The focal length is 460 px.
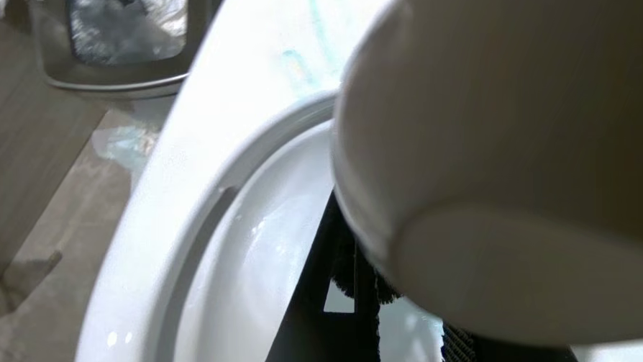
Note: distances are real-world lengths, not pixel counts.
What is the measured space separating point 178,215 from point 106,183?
504 millimetres

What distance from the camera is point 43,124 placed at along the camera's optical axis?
0.67 meters

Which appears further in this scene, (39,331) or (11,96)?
(39,331)

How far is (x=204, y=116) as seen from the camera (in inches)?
12.74

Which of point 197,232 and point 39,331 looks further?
point 39,331

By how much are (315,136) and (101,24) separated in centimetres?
27.7

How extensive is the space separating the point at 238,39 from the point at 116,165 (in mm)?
520

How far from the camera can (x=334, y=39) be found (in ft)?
1.03

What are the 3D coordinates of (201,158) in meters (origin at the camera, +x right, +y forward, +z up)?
(-0.080, 0.322, 0.015)

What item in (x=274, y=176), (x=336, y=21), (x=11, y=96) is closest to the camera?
(x=336, y=21)

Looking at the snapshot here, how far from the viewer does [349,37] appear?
0.31 m

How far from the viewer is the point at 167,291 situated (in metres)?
0.33

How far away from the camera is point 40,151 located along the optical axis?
2.280 ft

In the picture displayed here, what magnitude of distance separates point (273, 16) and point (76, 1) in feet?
0.90

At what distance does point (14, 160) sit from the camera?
0.66m

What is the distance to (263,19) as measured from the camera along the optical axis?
321mm

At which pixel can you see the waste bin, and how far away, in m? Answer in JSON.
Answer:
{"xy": [114, 77], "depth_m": 0.459}

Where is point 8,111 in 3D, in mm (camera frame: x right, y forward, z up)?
(-388, 612, 86)
